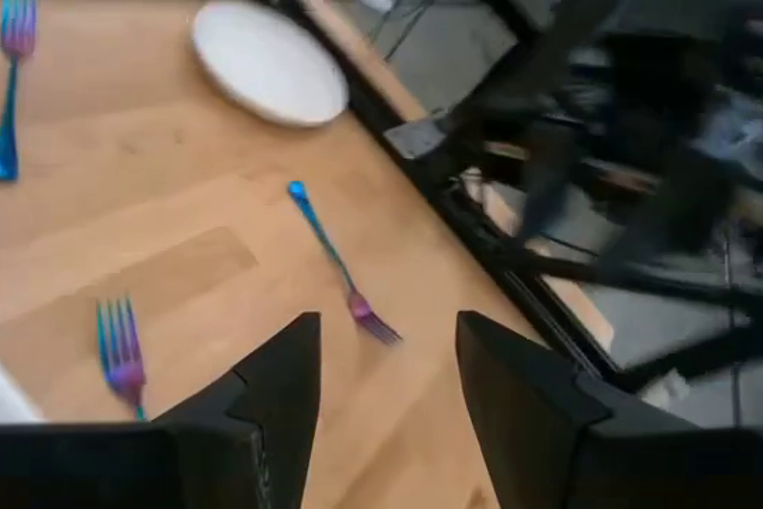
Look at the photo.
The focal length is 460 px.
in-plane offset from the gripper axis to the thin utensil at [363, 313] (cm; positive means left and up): [-0.2, -14.8]
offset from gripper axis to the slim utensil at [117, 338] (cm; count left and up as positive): [+17.0, -10.3]
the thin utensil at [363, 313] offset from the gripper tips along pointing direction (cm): 30.8
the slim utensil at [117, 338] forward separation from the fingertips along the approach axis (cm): 17.9
